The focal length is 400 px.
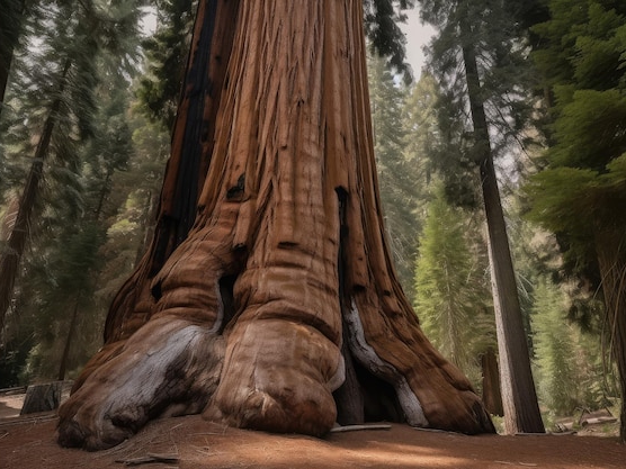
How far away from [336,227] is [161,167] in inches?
533

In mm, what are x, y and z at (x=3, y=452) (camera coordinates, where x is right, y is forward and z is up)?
(-1676, 2150, -1184)

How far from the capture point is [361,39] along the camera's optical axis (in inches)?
194

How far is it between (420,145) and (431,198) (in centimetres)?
696

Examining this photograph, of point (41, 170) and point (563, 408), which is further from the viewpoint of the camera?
point (563, 408)

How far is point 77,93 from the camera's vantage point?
39.0ft

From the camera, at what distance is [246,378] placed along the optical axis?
7.29ft

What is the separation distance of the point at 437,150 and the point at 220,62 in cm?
698

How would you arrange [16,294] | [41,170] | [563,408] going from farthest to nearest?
[563,408]
[16,294]
[41,170]

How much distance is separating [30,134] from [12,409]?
7.99 metres

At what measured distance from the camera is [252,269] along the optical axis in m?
3.01

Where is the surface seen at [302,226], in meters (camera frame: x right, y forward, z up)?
(-0.09, 3.19, 0.06)

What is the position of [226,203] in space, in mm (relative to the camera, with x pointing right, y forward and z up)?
(-748, 3480, 273)

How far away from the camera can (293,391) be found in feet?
7.04

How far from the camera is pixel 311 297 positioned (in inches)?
110

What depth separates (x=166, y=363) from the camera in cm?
238

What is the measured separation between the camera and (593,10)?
3977 mm

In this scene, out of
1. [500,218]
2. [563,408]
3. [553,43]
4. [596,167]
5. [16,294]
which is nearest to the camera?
[596,167]

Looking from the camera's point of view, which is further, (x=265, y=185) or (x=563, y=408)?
(x=563, y=408)

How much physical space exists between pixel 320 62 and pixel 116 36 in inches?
282

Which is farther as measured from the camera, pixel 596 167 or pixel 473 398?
pixel 596 167

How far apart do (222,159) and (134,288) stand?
5.22 feet

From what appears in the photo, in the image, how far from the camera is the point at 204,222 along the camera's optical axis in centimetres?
355
